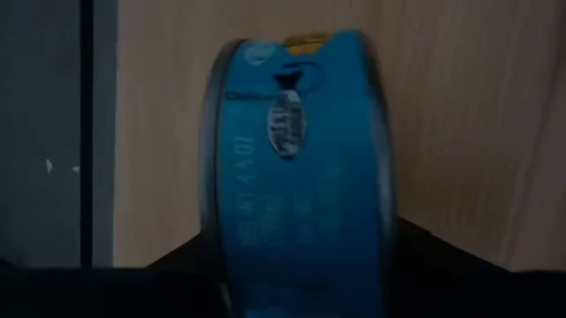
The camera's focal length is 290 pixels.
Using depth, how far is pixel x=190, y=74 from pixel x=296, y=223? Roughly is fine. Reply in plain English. It comes to 112 mm.
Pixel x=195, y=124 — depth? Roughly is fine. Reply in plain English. It's 147 mm away.
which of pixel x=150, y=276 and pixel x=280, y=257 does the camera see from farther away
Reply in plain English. The farther one is pixel x=280, y=257.
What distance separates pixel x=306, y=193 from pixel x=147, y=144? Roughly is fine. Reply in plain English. roughly 125 mm
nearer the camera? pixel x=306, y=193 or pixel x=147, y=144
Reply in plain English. Pretty sure it's pixel x=306, y=193.
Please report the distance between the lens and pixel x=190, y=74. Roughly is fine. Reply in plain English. 145 mm.
